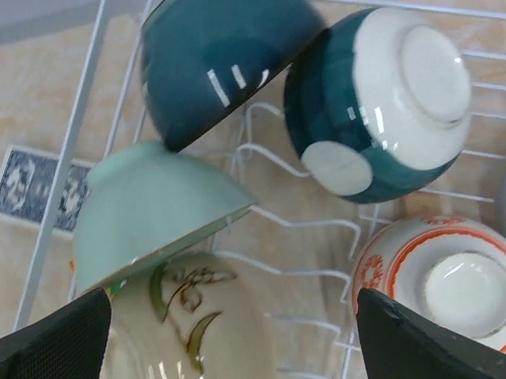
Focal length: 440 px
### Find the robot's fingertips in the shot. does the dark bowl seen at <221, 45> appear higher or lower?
Higher

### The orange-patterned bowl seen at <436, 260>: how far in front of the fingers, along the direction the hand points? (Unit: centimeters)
Approximately 6.8 centimeters

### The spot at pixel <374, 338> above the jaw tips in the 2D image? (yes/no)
No

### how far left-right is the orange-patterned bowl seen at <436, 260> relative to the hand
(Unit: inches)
4.4 inches to the right

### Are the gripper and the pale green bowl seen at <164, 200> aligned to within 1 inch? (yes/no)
No

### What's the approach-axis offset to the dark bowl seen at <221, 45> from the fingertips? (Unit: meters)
Approximately 0.151 meters

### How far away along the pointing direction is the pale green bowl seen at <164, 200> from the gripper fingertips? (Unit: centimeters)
Approximately 7.7 centimeters

